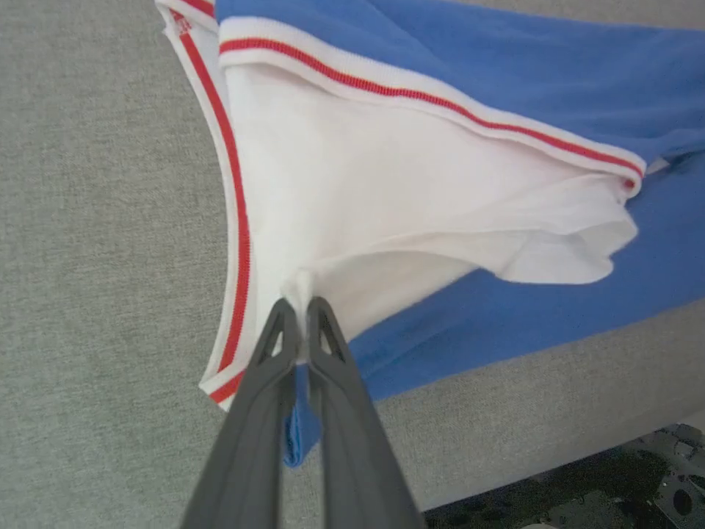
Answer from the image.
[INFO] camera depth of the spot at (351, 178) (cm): 14
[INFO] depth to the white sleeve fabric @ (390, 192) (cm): 14
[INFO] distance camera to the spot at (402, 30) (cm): 16
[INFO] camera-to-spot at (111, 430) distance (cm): 12
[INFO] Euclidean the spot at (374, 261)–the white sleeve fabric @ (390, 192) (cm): 3
